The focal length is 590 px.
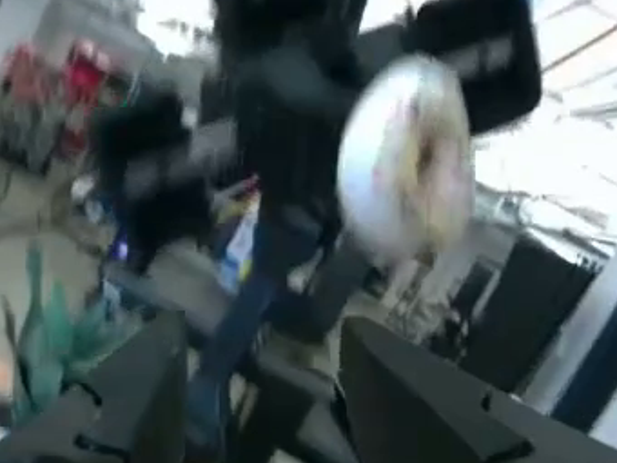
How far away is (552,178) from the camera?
4.491 metres

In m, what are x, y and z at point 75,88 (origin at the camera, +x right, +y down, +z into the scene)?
(-1.939, -1.196, 4.662)

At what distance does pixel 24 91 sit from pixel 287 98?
5053 mm

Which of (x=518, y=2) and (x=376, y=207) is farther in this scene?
(x=518, y=2)

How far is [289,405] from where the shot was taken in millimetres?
991

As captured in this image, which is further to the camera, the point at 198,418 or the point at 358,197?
the point at 198,418

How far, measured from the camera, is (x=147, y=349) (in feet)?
0.277

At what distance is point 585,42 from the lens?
4112mm

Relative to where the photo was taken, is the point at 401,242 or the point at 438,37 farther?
the point at 438,37

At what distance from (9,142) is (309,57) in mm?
5091

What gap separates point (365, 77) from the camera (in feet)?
0.726

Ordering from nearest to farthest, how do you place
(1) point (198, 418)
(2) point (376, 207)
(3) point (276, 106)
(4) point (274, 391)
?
(2) point (376, 207) < (3) point (276, 106) < (1) point (198, 418) < (4) point (274, 391)

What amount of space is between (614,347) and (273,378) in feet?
1.722

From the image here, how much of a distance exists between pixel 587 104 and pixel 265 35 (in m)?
4.517

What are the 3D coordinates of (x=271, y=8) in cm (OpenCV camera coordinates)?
(-1.6, -9.2, 24.2)

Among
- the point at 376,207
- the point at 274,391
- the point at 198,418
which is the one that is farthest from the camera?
the point at 274,391

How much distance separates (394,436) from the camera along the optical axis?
0.281ft

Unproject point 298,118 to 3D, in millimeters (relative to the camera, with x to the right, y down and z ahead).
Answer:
(-4, -39, 208)

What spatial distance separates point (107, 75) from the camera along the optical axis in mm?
4702

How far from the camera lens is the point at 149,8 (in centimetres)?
466.4

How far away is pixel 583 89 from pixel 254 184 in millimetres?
4505

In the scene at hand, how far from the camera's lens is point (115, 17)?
181.43 inches

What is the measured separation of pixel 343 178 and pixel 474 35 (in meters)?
0.132
